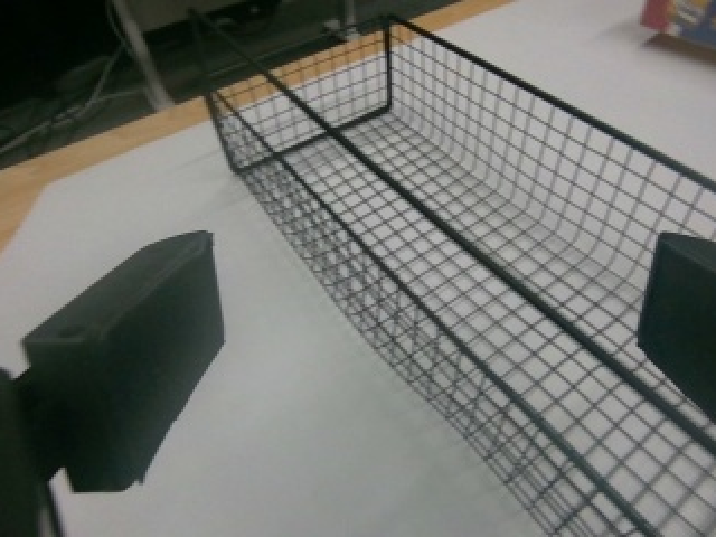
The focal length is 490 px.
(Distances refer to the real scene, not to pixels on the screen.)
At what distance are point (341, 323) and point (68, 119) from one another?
1785 mm

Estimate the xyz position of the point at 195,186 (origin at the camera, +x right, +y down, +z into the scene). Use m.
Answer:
(-0.118, -0.060, 0.367)

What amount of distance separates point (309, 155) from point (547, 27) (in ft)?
1.022

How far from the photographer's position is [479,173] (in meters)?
0.349

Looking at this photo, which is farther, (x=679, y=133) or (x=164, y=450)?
(x=679, y=133)

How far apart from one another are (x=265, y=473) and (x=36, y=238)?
0.791 ft

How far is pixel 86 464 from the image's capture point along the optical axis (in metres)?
0.073

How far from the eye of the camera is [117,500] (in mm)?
226

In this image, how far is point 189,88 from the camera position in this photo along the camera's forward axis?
181.3 centimetres

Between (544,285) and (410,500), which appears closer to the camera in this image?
(410,500)

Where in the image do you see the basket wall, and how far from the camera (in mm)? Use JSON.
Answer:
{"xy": [506, 278], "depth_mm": 137}

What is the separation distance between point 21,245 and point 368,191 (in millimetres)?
236

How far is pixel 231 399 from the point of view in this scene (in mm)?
253

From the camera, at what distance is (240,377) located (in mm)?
261

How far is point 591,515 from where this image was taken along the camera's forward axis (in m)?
0.198

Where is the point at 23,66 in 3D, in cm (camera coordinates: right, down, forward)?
(-114.9, -70.0, 176.9)

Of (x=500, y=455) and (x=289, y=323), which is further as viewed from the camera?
(x=289, y=323)

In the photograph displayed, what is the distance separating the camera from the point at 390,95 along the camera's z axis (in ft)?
1.313
